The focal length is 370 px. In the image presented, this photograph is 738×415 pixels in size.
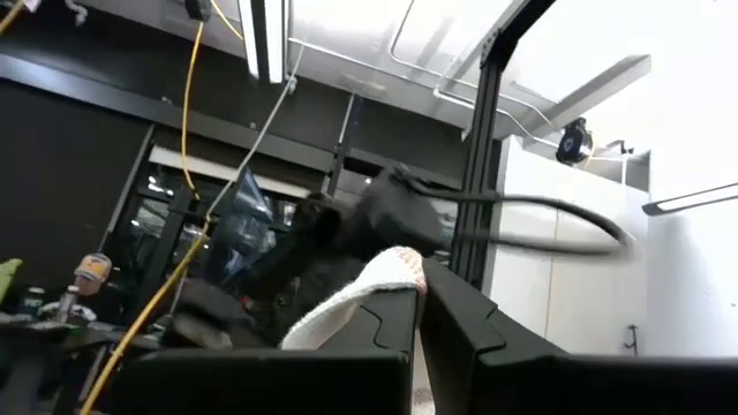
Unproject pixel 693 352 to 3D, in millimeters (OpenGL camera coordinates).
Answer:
(2133, -937, -2450)

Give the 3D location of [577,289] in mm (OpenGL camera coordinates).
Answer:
(1527, -588, -2760)

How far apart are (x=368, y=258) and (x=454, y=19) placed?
7.741ft

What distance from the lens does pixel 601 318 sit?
107.47 inches

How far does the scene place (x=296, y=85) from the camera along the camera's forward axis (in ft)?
10.09

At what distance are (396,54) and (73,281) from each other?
107.27 inches

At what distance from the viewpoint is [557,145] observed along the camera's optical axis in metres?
3.27

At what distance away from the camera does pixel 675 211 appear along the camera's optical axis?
2882 mm

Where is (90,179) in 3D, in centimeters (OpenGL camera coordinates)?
(-206.4, 23.2, -270.9)

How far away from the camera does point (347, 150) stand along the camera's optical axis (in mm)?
2980

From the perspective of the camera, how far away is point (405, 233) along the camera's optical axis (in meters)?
0.25

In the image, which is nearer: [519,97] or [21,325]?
[21,325]

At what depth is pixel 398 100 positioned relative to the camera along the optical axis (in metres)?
3.10

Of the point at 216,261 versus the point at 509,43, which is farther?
the point at 216,261

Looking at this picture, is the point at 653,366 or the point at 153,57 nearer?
the point at 653,366

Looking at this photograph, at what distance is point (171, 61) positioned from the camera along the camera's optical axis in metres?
2.97

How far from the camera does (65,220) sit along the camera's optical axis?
261.2 centimetres

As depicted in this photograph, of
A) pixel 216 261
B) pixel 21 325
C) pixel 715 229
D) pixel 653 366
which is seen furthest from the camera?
pixel 715 229

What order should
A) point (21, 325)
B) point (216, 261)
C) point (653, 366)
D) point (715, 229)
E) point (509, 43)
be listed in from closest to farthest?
1. point (653, 366)
2. point (509, 43)
3. point (216, 261)
4. point (21, 325)
5. point (715, 229)

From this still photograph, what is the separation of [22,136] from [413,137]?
292.6cm

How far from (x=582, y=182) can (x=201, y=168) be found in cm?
313.8

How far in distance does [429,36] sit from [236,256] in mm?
1902

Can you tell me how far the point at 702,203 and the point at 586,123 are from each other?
0.99 meters
